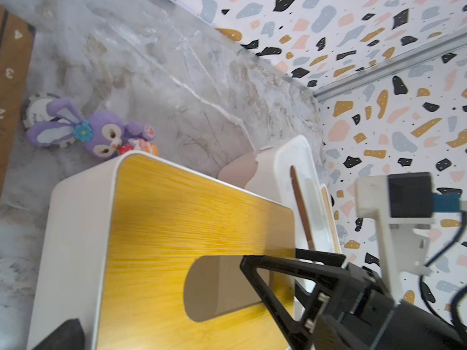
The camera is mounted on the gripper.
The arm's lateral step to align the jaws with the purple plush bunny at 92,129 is 8.2 centimeters to the left.
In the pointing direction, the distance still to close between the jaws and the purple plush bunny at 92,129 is 12.0 centimeters.
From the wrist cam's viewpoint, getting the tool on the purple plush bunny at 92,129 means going up.
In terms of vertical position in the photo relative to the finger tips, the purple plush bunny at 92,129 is further up.
